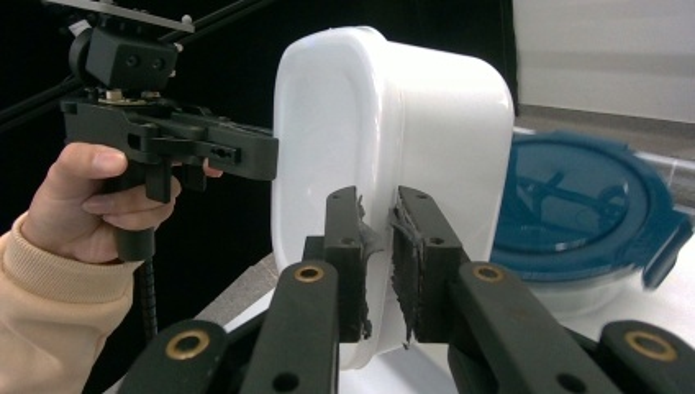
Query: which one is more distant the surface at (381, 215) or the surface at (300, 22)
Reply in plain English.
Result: My answer is the surface at (300, 22).
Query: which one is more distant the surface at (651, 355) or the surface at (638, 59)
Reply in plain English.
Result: My answer is the surface at (638, 59).
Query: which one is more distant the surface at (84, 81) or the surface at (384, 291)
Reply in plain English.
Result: My answer is the surface at (84, 81).
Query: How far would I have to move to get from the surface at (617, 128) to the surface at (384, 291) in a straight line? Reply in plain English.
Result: Estimated: 197.8cm.
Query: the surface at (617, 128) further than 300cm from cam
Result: No
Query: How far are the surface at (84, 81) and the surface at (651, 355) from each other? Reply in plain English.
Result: Approximately 27.8cm.
